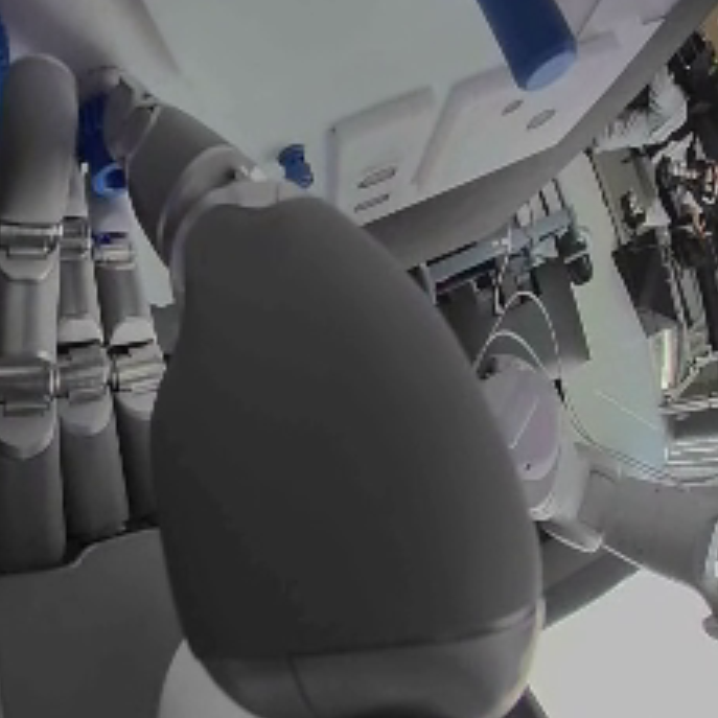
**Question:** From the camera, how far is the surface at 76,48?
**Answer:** The estimated depth of the surface at 76,48 from the camera is 3.0 inches.

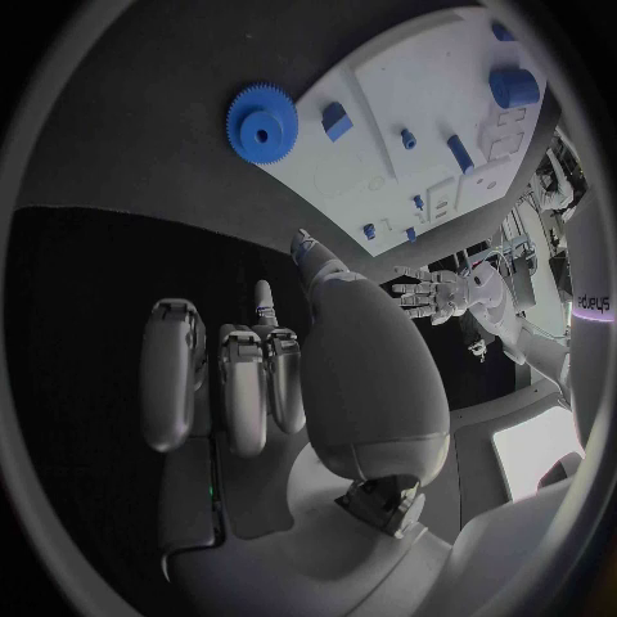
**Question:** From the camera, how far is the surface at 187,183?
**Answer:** The estimated depth of the surface at 187,183 from the camera is 5.6 inches.

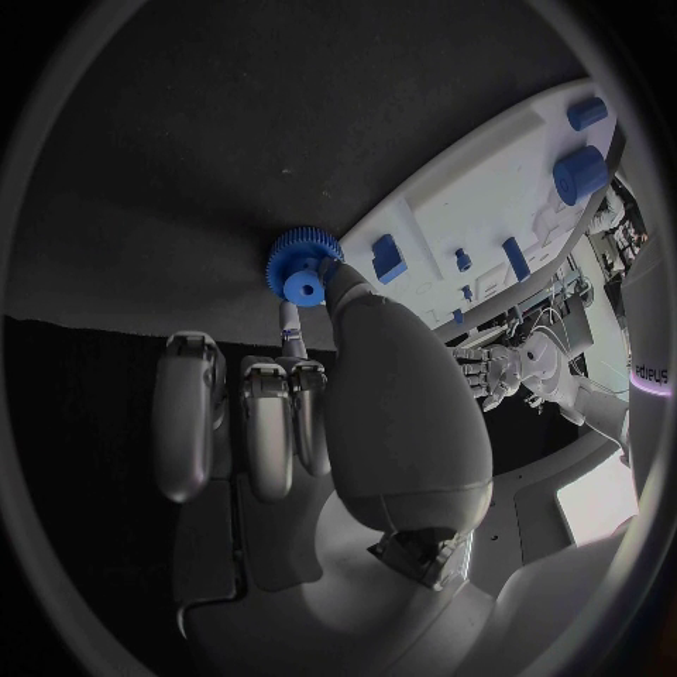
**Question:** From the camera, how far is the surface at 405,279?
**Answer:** The estimated depth of the surface at 405,279 from the camera is 7.7 inches.

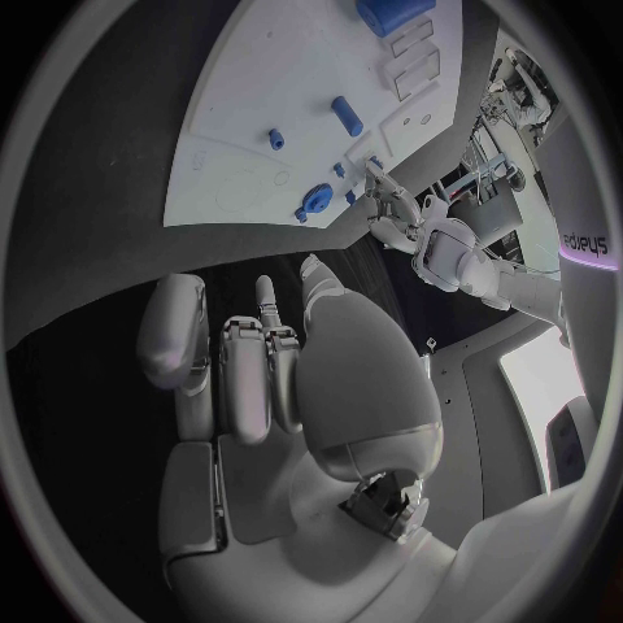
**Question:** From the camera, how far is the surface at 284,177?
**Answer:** The estimated depth of the surface at 284,177 from the camera is 8.5 inches.

